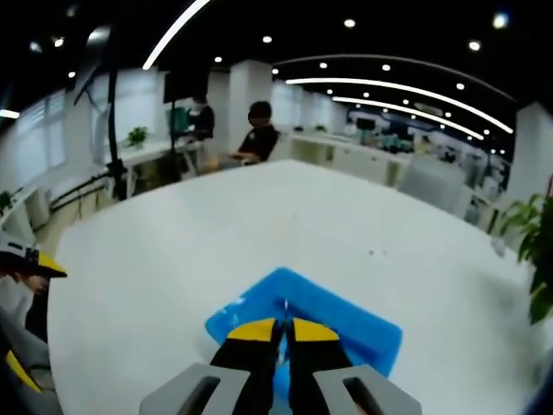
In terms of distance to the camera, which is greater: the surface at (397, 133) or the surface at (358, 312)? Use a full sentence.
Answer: Of the surface at (397, 133) and the surface at (358, 312), the one sitting further away is the surface at (397, 133).
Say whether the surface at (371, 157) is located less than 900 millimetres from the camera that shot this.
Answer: no
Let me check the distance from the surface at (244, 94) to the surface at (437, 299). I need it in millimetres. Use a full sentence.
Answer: The distance from the surface at (244, 94) to the surface at (437, 299) is 3688 millimetres.
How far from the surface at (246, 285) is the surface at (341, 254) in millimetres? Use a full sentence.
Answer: A string stretched from the surface at (341, 254) to the surface at (246, 285) would measure 183 millimetres.
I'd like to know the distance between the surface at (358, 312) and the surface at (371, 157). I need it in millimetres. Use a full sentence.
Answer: Taking depth into account, the surface at (358, 312) and the surface at (371, 157) are 2256 millimetres apart.
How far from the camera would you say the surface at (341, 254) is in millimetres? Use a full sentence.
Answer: The estimated depth of the surface at (341, 254) from the camera is 342 millimetres.
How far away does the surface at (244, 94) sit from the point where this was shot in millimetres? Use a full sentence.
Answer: The camera is separated from the surface at (244, 94) by 3054 millimetres.
